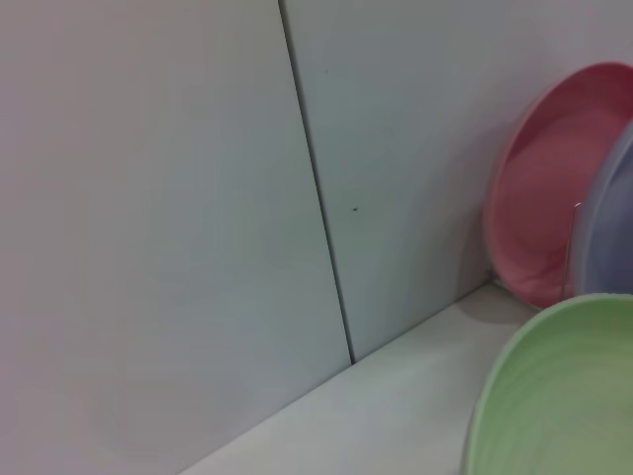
Question: Give the pixel coordinates of a pink plate. Not visible? Then just say absent.
Answer: <540, 218>

Question: What is the depth value of the point at <239, 164>? Use centimeters.
Answer: 37.5 centimeters

